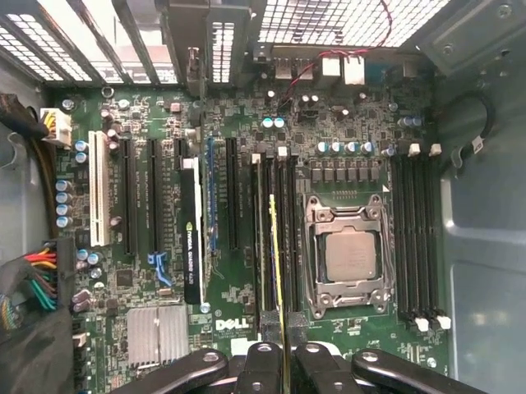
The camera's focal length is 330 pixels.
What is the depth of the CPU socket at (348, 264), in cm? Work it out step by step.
True span ≈ 8.4 cm
Opposite edges: (348, 207), (348, 306)
Span in the image = 306 - 207 = 99 px
Distance = focal length · true span / span in the image = 330 · 8.4 / 99 = 28.0 cm
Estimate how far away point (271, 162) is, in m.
0.262
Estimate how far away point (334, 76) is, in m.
0.257
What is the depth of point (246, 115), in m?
0.271
